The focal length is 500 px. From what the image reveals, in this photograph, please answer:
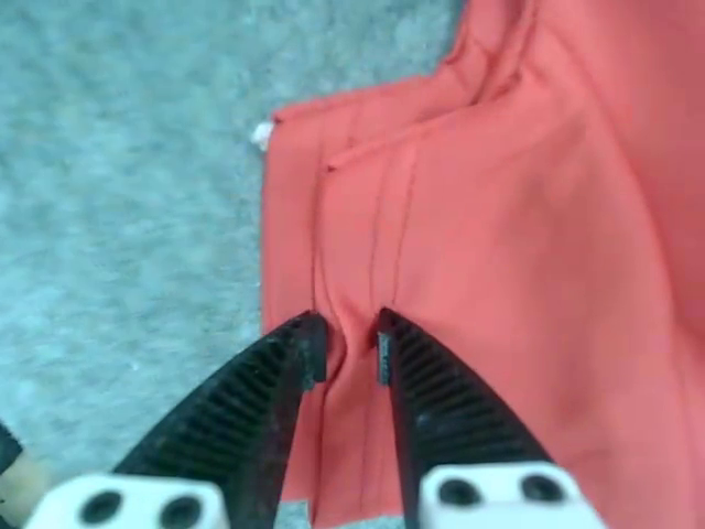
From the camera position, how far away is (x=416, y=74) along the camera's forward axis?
0.324 ft

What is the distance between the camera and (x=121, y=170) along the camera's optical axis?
105mm

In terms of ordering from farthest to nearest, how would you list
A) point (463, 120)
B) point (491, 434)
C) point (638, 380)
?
point (638, 380) > point (463, 120) > point (491, 434)

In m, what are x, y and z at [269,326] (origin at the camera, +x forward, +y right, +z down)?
(0.123, -0.019, 0.017)

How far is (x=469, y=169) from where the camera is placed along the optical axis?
0.112 metres

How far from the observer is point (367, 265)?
118 mm

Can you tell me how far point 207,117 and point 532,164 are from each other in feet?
0.234

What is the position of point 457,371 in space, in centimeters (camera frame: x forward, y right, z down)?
(10.0, 2.2, 2.3)

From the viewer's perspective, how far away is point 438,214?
116mm

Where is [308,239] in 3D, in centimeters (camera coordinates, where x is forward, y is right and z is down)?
(11.5, -0.9, -0.4)

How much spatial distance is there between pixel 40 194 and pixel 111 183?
0.62 inches

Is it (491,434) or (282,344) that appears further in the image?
(282,344)

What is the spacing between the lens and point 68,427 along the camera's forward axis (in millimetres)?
135

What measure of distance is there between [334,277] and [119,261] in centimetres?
4.9

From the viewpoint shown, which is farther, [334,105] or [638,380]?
[638,380]

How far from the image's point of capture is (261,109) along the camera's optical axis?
0.100 metres

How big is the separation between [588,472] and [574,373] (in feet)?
0.105

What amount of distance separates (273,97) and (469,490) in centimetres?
7.8

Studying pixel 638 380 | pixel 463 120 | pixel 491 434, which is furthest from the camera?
pixel 638 380

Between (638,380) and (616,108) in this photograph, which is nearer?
(616,108)

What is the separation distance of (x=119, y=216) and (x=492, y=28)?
0.087m

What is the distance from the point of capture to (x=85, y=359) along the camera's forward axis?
12.6cm

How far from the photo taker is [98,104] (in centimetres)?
9.9
